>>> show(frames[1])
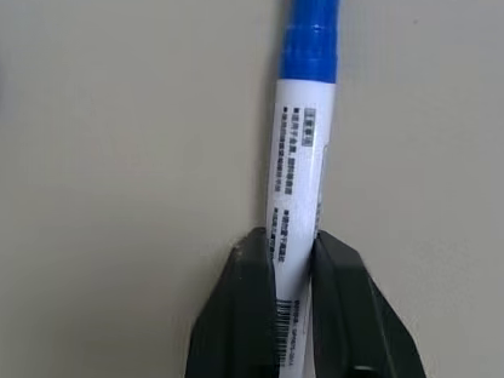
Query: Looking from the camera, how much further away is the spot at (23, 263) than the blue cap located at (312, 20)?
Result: Roughly 4.3 centimeters
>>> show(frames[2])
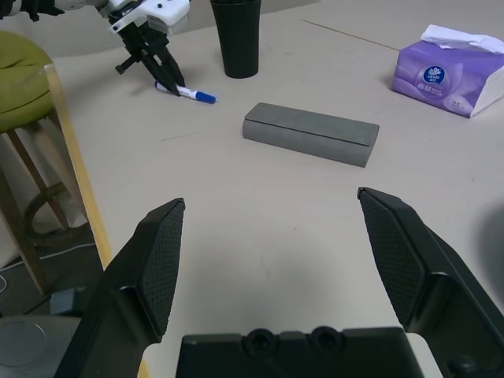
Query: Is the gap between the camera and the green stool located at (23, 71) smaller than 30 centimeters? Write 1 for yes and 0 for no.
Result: 0
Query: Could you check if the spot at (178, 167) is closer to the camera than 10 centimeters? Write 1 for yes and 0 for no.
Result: 0
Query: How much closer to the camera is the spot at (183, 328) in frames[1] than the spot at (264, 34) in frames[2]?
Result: 57.9 centimeters
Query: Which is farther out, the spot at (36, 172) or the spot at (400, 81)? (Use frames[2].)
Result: The spot at (36, 172)
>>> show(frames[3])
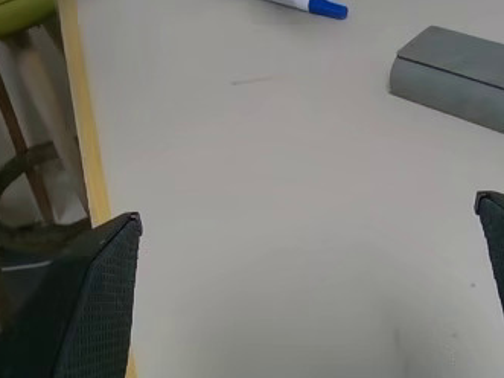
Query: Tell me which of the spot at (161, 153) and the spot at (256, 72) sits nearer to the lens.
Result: The spot at (161, 153)
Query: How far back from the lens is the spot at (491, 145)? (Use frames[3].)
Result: Roughly 34.5 centimeters
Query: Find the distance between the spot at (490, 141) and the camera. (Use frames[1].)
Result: Roughly 11.9 centimeters
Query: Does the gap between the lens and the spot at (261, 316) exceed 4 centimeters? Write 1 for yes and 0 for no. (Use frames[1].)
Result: 1
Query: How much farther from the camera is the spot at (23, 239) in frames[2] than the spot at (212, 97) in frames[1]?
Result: 87.0 centimeters
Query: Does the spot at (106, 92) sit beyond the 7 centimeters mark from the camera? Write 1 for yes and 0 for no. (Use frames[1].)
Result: 1
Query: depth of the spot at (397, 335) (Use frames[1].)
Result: Roughly 8.8 centimeters
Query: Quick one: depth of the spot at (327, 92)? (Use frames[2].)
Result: Roughly 48.4 centimeters
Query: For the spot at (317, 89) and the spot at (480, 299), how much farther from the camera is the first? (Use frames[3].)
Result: Roughly 14.5 centimeters
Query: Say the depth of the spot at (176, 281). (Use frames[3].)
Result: Roughly 29.5 centimeters
